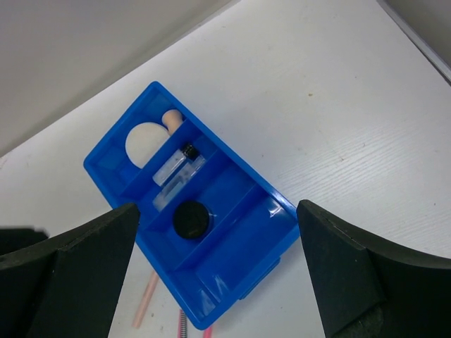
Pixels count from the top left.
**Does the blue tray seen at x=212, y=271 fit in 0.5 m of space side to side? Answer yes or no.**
Yes.

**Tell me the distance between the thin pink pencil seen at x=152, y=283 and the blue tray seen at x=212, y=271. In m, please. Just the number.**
0.115

